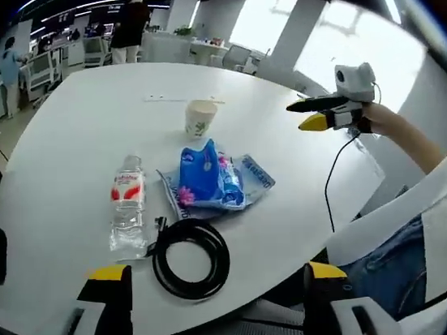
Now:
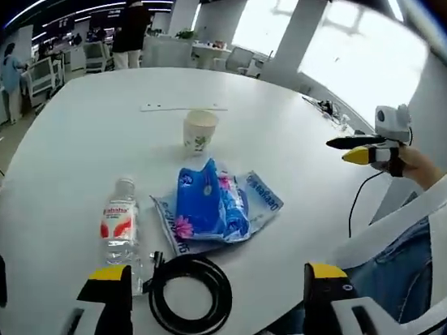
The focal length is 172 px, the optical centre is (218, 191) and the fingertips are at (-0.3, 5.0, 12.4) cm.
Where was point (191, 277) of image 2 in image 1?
[191, 241]
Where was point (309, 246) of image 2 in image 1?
[301, 221]
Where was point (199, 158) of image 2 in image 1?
[199, 141]
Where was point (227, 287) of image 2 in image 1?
[226, 254]
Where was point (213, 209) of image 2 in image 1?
[213, 181]
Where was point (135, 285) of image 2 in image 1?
[140, 249]
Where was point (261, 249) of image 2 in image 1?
[256, 220]
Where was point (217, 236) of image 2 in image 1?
[215, 201]
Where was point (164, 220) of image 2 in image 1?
[168, 190]
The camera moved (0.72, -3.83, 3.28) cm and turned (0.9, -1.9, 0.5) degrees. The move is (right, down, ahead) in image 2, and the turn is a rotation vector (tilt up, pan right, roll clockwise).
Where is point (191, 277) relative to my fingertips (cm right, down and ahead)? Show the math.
Same point in image 1: (191, 241)
Lens distortion: too large to triangulate
Estimated depth ≈ 21.3 cm
Right of the camera ≈ -3.7 cm
Down from the camera ≈ 11.8 cm
Offset = (right, down, depth) - fingertips = (-3.7, 11.8, 21.3) - (-0.3, 5.0, 12.4) = (-3.4, 6.8, 8.9) cm
Would the fingertips close on that exact spot? no
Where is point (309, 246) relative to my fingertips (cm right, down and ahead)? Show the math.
Same point in image 1: (301, 221)
Lens distortion: too large to triangulate
Estimated depth ≈ 29.4 cm
Right of the camera ≈ 18.1 cm
Down from the camera ≈ 10.9 cm
Offset = (right, down, depth) - fingertips = (18.1, 10.9, 29.4) - (-0.3, 5.0, 12.4) = (18.4, 5.9, 17.0) cm
Would the fingertips close on that exact spot? no
